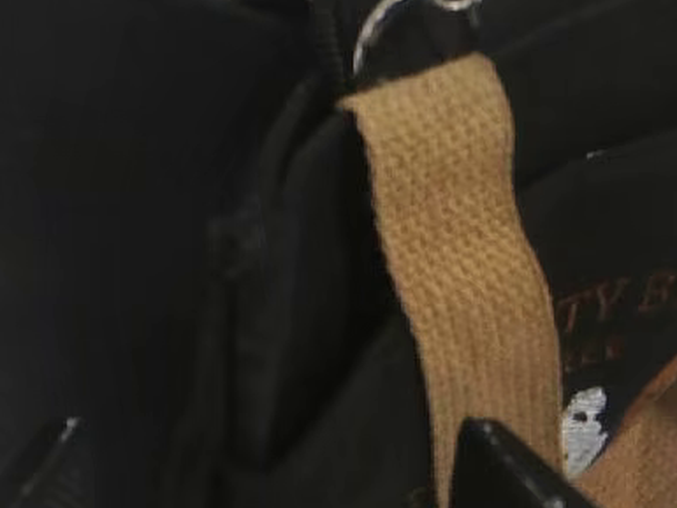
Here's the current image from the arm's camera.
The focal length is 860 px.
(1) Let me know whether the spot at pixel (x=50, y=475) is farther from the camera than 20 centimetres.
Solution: Nope.
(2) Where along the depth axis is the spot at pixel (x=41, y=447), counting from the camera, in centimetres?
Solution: About 10.2 centimetres.
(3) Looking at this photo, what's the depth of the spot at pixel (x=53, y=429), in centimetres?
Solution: Estimated at 10.9 centimetres.
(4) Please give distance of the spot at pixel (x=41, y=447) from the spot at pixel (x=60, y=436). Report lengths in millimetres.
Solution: It comes to 3 millimetres.
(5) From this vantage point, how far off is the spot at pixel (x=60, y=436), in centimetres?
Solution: Looks like 10.5 centimetres.
